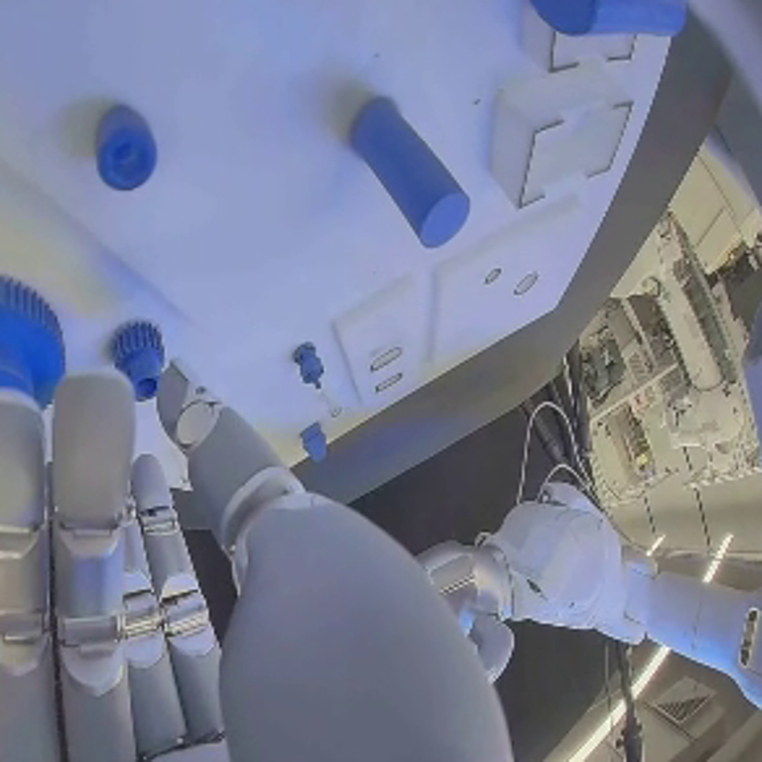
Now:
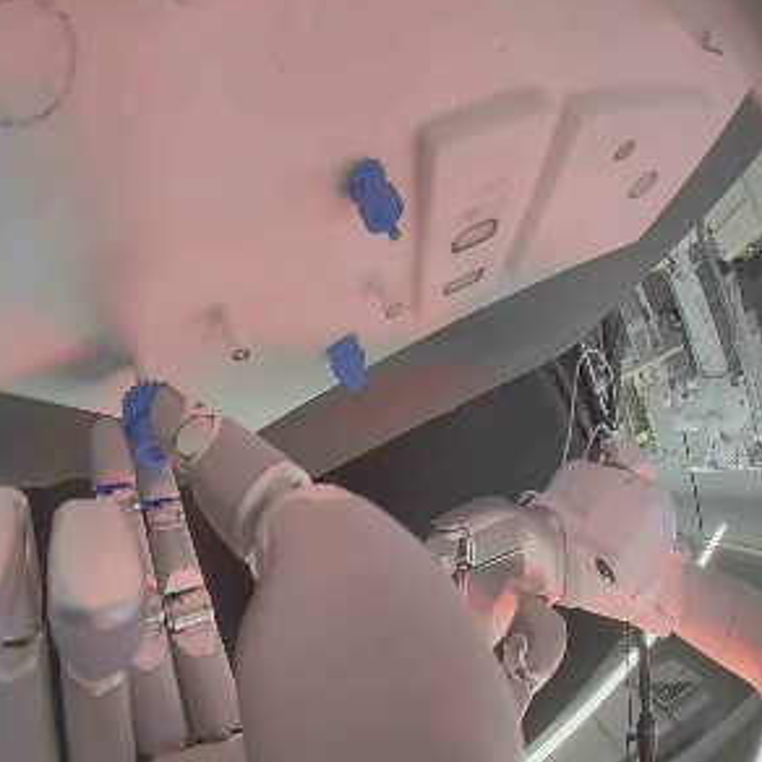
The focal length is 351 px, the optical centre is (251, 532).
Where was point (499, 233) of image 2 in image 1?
[406, 352]
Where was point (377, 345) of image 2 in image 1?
[333, 429]
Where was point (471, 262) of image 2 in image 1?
[389, 372]
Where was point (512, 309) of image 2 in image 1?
[449, 382]
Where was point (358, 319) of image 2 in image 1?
[317, 415]
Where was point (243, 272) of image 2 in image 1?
[237, 405]
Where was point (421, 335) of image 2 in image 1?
[372, 415]
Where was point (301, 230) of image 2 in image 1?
[269, 381]
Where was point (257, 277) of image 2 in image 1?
[245, 406]
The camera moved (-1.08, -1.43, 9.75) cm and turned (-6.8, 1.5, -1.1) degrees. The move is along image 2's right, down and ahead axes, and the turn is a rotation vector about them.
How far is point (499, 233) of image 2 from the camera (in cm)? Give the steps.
Match in image 1: (406, 352)
Lens distortion: too large to triangulate
Estimated depth: about 12.1 cm
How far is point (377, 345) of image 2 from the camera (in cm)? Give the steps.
Match in image 1: (333, 429)
Lens distortion: too large to triangulate
Estimated depth: about 22.9 cm
